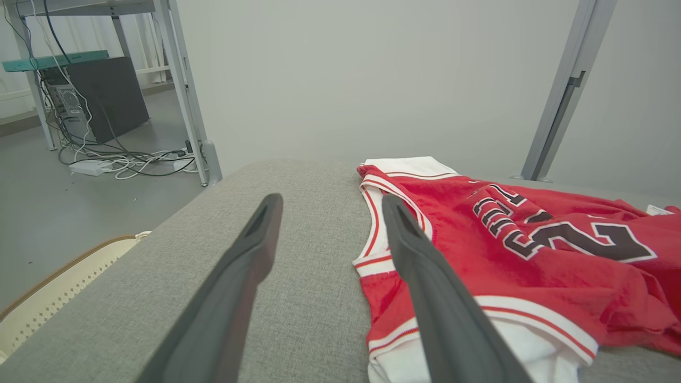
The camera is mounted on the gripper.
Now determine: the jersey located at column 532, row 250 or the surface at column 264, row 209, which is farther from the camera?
jersey located at column 532, row 250

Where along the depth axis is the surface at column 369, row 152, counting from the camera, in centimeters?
75.0

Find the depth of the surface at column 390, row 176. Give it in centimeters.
36.4

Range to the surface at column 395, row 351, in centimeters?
15.4

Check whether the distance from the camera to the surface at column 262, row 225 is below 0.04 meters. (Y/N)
N.

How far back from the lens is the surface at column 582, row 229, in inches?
8.8

